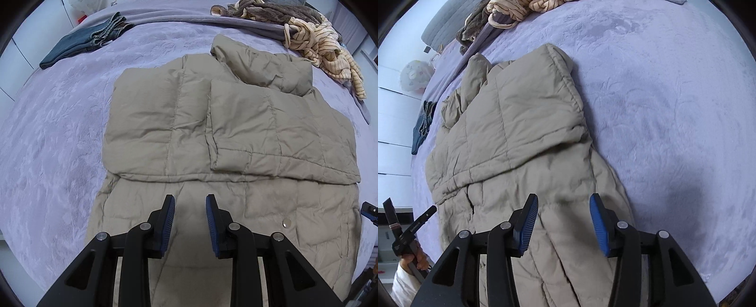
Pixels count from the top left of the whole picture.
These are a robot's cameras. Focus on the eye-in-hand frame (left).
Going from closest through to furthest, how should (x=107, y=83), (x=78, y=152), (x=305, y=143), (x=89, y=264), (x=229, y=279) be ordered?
(x=89, y=264), (x=229, y=279), (x=305, y=143), (x=78, y=152), (x=107, y=83)

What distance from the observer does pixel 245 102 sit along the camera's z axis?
0.589ft

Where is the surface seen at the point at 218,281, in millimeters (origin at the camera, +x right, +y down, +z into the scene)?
(34, 143, 129)

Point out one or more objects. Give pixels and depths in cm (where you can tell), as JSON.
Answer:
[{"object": "lavender bedspread", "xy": [58, 141]}, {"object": "large beige quilted puffer jacket", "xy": [212, 131], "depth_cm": 18.1}]

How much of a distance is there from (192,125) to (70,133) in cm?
22.6

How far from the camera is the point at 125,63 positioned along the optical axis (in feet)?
0.81

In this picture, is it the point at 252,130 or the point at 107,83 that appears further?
the point at 107,83

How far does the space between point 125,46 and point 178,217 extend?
1.384 feet

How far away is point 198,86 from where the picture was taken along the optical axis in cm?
19.0

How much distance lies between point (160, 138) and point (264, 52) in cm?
28.5

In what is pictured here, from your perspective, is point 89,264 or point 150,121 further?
point 150,121

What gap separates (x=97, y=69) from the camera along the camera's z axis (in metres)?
0.24

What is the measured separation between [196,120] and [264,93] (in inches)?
4.71

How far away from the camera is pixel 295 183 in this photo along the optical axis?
6.82 inches

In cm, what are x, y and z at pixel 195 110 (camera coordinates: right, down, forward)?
(0.6, -6.7, 18.6)

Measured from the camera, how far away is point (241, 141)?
0.18m

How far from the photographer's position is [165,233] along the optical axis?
0.243ft

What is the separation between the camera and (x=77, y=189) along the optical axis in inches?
7.07
